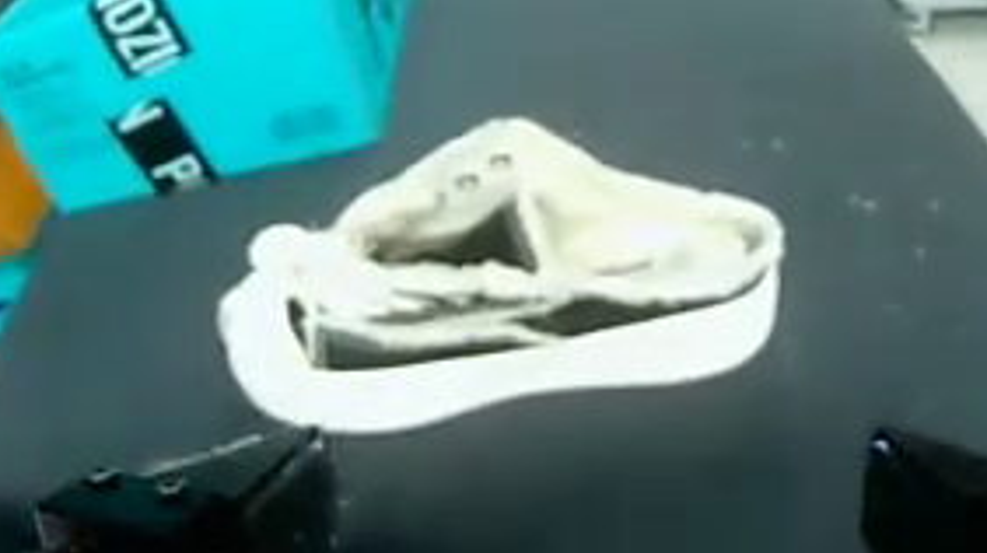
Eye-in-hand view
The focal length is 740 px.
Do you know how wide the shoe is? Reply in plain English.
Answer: About 0.118 m across.
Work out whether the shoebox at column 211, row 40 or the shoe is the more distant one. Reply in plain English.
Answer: the shoebox
